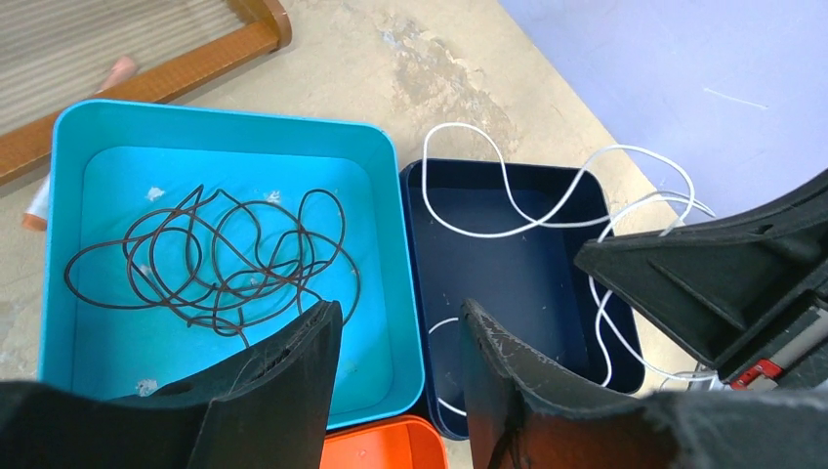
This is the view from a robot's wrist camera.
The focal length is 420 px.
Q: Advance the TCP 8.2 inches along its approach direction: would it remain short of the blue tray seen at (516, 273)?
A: No
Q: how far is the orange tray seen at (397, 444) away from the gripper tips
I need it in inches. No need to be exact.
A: 7 inches
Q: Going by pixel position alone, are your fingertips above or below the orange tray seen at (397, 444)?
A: Above
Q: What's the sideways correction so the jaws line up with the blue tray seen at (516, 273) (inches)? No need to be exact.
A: 4 inches right
